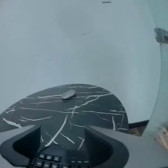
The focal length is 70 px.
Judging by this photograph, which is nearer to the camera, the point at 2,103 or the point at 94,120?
the point at 94,120

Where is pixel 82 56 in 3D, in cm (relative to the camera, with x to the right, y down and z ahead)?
(-0.6, -25.6, 66.4)

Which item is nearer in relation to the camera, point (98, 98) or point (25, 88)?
point (98, 98)

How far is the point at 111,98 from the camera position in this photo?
0.40 m

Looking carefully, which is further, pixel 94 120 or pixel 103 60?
pixel 103 60

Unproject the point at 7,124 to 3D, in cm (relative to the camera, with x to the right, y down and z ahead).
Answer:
(-39.0, 21.6, 20.8)

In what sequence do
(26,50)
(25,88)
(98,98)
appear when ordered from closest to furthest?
(98,98) < (26,50) < (25,88)

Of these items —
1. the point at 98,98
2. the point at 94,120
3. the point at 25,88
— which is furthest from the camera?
the point at 25,88

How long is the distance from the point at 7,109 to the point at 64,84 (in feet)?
1.94

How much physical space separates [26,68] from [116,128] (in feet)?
3.25

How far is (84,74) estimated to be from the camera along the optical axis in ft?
2.35

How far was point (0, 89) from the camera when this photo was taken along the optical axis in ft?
2.67

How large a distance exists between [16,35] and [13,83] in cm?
67.8

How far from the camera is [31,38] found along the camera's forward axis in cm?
59.4

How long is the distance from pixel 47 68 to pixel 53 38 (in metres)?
0.30

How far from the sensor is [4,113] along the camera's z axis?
29.7 centimetres

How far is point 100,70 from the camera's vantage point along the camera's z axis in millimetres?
699

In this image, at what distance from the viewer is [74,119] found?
0.900 feet

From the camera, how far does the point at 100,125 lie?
237 millimetres

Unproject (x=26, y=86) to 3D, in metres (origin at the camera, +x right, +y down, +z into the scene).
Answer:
(-0.749, 0.019, 0.774)

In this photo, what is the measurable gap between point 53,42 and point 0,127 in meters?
0.80

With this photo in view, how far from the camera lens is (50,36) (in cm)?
60.2

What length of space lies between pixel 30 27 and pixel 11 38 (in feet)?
1.13
